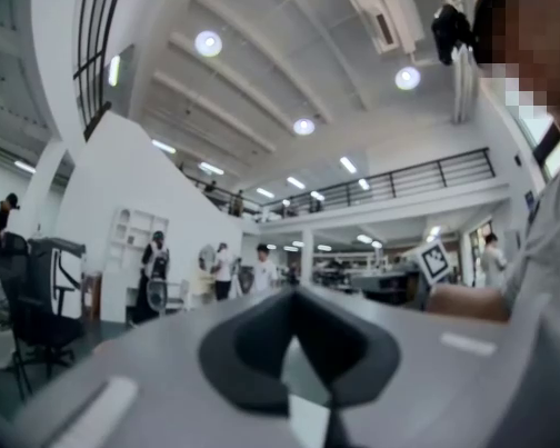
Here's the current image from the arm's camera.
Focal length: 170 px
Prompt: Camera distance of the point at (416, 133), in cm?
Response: 326.8 cm

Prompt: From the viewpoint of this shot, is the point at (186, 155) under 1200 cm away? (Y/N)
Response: Y

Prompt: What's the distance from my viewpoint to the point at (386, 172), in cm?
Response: 370.9 cm

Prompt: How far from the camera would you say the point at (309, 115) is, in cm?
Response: 514.4 cm

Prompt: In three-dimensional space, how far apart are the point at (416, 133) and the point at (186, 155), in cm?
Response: 906.9 cm

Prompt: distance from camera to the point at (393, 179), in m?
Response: 3.656 m

